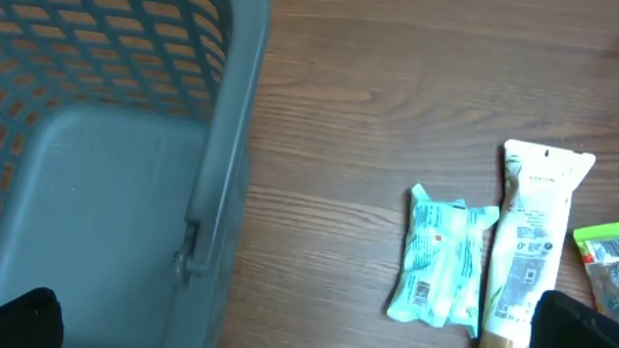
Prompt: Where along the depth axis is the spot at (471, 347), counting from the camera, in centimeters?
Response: Looks like 42.7 cm.

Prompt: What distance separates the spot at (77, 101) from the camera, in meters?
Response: Estimated at 0.437 m.

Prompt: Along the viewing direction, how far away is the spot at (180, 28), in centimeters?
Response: That's 30.9 cm.

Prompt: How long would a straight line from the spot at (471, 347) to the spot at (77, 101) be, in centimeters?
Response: Roughly 45.0 cm in a straight line.

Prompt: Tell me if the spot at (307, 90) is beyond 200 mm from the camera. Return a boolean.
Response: True

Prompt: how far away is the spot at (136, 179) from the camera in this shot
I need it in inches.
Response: 17.3 in.

